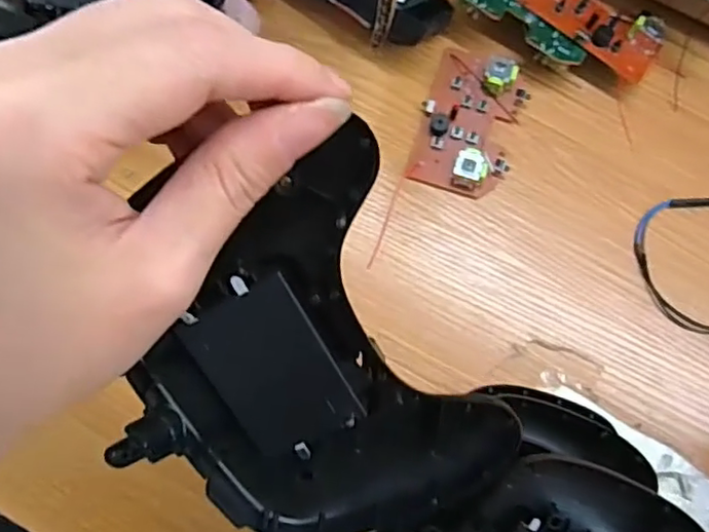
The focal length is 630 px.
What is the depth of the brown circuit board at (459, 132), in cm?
38.8
